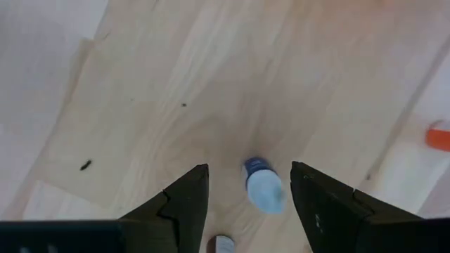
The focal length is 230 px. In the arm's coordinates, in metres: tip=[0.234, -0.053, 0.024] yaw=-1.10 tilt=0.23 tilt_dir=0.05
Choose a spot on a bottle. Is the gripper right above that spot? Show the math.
Bottle: at (264, 184)
Spot straight below the gripper: (238, 152)
Error right in the picture ≈ 0.011 m
Error up in the picture ≈ -0.012 m
Picture right, in the arm's axes = (cos(yaw), sin(yaw)) = (cos(-1.10), sin(-1.10)) = (0.454, -0.891)
Picture up, in the arm's axes = (-sin(yaw), cos(yaw)) = (0.891, 0.454)
Move = error right × picture right + error up × picture up = 0.011 × (0.454, -0.891) + (-0.012) × (0.891, 0.454) = (-0.006, -0.015) m
New position = tip + move = (0.234, -0.053) + (-0.006, -0.015) = (0.228, -0.068) m
Distance to move = √((-0.006)² + (-0.015)²) = 0.016 m
Lined up (within 0.02 m)? 0.016 < 0.02, so yes
